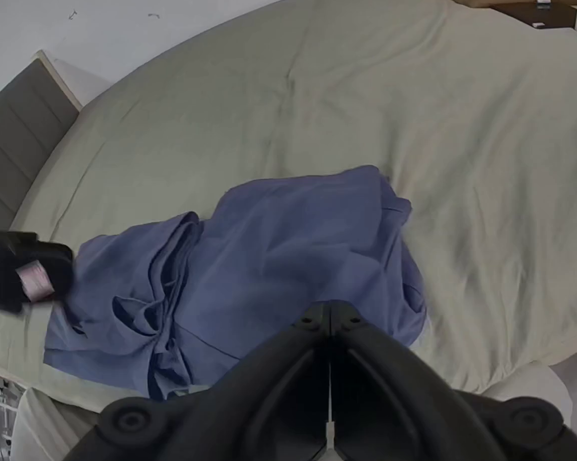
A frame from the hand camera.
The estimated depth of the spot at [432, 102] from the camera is 27.6 centimeters.
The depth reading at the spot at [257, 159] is 32.7 centimeters.
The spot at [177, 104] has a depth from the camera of 51.9 centimeters.
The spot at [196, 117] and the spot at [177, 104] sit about 11.1 centimeters from each other.
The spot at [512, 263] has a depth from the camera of 16.6 centimeters.
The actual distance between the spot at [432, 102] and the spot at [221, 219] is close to 26.8 centimeters.
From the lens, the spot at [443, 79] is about 29.0 centimeters away.
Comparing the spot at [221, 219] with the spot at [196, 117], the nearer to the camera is the spot at [221, 219].
